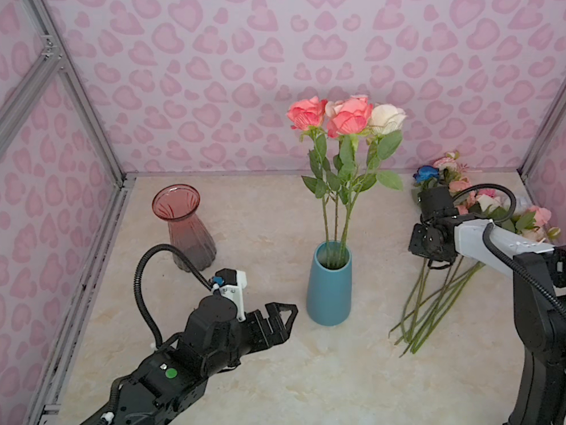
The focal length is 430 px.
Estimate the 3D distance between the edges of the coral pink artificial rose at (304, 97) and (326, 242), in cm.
27.0
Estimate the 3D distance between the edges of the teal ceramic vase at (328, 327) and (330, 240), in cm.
23.0
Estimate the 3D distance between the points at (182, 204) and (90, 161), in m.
0.392
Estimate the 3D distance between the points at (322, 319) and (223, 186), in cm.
49.5
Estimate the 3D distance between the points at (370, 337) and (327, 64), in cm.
63.3
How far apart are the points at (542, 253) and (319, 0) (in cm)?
66.9
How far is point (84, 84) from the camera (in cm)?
104.2
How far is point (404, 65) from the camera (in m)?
1.023
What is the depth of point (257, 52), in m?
0.994
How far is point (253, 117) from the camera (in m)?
1.131
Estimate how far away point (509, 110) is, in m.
1.110
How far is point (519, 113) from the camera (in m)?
1.119
